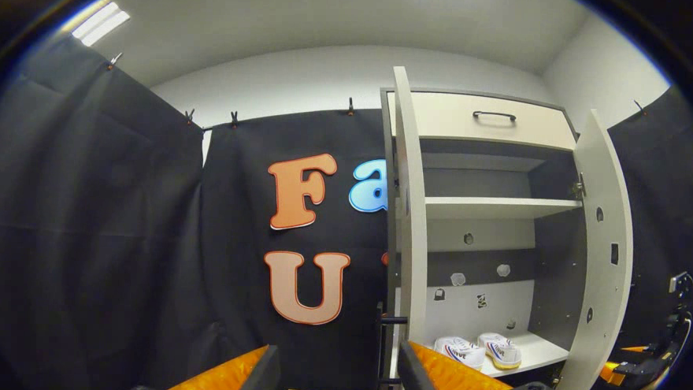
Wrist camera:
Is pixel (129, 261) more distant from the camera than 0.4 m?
Yes.
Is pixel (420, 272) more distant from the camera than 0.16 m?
Yes.
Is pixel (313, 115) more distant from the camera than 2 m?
No.
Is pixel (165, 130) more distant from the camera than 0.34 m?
Yes.
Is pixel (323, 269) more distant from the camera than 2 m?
No.
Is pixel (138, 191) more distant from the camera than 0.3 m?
Yes.
